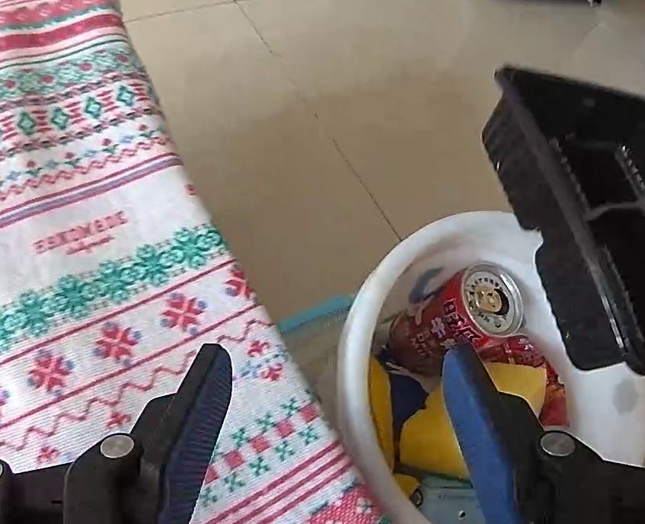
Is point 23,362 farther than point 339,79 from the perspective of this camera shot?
No

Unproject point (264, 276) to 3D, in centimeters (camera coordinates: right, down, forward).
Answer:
(-6.7, 1.7, 53.6)

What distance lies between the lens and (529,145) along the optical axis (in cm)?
13.6

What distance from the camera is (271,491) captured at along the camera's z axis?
0.154 metres

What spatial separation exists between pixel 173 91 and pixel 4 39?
43.5cm

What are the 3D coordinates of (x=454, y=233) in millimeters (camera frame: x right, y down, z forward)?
(69, -15, 236)

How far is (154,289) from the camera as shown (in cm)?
17.7

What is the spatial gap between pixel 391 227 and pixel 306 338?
0.202 m

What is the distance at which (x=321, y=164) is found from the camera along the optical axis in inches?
24.90

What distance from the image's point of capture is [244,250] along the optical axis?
1.779ft

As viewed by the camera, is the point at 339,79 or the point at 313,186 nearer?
the point at 313,186

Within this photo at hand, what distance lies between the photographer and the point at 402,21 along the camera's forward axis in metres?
0.862

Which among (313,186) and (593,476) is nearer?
(593,476)

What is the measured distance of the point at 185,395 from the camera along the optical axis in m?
0.092

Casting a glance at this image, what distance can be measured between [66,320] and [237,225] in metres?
0.402

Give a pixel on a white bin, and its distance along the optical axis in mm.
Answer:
[354,375], 192 mm

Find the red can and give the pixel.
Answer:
(461, 315)

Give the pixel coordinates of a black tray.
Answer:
(605, 216)

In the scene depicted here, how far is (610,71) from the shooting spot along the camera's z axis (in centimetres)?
111.1

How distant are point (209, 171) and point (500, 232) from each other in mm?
423
